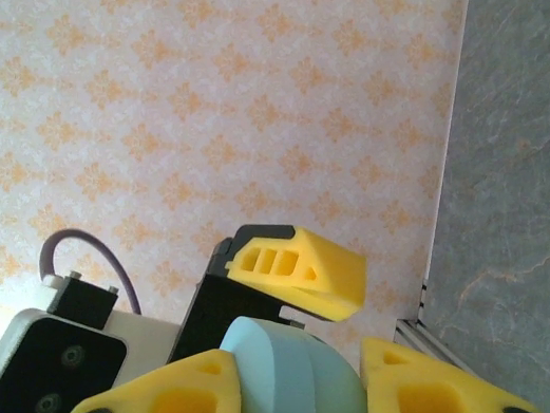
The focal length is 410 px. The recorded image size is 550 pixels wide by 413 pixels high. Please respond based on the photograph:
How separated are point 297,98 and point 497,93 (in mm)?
302

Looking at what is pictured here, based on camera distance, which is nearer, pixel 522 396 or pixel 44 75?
pixel 522 396

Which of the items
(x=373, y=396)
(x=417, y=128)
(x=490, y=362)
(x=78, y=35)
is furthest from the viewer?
(x=417, y=128)

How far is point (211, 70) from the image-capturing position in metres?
0.657

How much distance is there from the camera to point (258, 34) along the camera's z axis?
0.658 m

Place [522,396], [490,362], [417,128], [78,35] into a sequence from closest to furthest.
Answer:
[522,396]
[490,362]
[78,35]
[417,128]

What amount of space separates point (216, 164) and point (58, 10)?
0.321 metres

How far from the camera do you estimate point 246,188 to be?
2.228 feet

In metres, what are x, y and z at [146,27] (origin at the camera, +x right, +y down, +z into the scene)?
(-0.196, -0.273, 0.642)

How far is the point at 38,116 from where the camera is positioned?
2.103 ft

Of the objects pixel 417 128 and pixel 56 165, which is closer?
pixel 56 165

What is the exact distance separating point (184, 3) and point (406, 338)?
0.645m

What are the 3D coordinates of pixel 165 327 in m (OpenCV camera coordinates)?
(-0.053, 0.059, 0.203)

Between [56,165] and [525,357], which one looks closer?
[525,357]

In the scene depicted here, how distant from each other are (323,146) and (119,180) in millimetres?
328

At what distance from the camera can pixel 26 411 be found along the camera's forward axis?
0.152m

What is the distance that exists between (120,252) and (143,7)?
0.380m

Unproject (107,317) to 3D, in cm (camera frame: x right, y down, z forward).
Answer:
(-7.2, 4.8, 18.3)

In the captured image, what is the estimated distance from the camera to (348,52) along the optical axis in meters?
0.673

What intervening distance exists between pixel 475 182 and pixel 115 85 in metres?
0.544

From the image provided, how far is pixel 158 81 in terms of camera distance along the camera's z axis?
65.2 centimetres

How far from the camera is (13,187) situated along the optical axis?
648mm

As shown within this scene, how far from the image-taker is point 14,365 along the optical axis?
150mm
